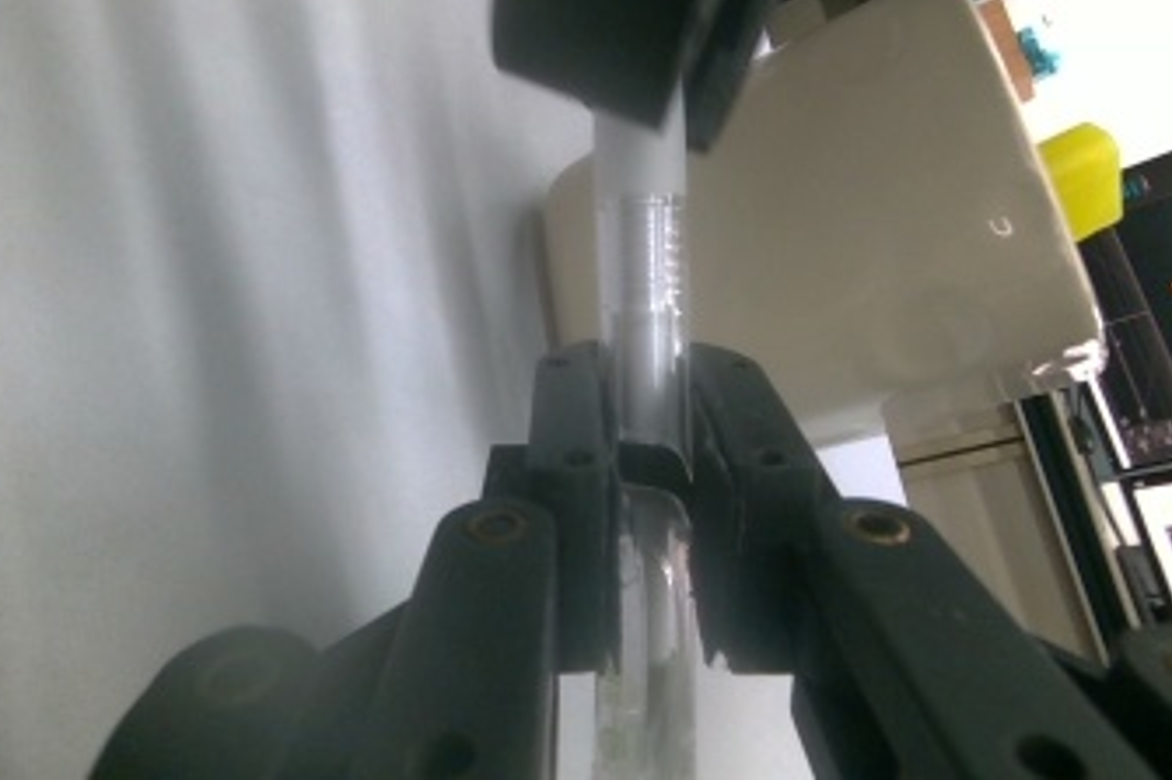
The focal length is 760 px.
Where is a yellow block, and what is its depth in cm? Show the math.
Pixel: (1079, 155)
Edge pixels: (1071, 132), (1107, 223)
Size in the image = sqrt((1107 - 1071)**2 + (223 - 132)**2) = 98 px
Actual size ~ 2.1 cm
Distance from the camera = focal length * actual size / size in the image = 760 * 2.1 / 98 = 16.3 cm
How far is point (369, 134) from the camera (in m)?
0.160
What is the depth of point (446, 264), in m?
0.167
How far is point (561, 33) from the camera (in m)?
0.065
